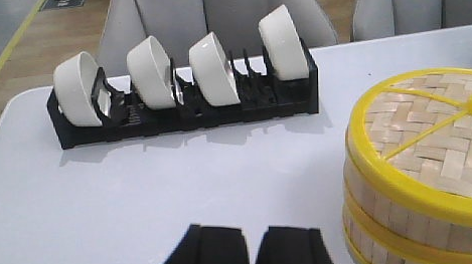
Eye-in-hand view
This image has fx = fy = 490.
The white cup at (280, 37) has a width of 1.9 inches.
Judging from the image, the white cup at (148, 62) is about 4.2 inches long.
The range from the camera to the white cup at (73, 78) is 28.0 inches.
